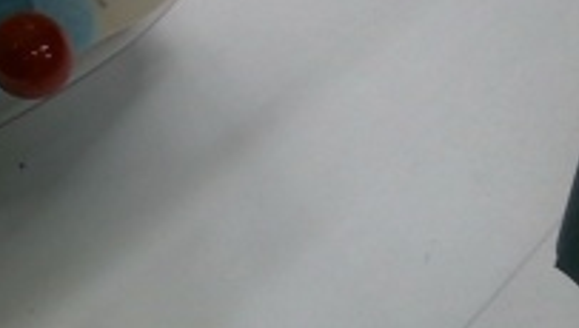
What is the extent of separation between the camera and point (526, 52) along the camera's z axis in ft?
0.78

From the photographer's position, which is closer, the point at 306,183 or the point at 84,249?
the point at 84,249

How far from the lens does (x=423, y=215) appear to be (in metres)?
0.19

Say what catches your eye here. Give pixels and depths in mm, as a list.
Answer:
- red knob (27,55): 117 mm
- counter (337,141): 198 mm

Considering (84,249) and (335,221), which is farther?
(335,221)

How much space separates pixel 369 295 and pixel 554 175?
3.20 inches

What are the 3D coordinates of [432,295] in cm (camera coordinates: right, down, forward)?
(4.1, 3.8, 18.2)

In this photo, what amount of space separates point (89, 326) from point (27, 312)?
0.054ft

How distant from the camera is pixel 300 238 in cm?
18.0

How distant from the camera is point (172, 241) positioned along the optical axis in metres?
0.17

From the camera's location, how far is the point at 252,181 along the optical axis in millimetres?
184

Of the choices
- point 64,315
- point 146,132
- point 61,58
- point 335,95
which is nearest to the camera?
point 61,58

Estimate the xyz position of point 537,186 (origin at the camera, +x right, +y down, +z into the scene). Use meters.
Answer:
(0.080, 0.008, 0.209)

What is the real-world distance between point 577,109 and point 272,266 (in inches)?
5.05

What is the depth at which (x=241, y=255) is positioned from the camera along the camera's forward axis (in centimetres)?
17.3

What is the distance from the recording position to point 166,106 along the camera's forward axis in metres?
0.19

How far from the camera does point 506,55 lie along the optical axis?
23.3 cm
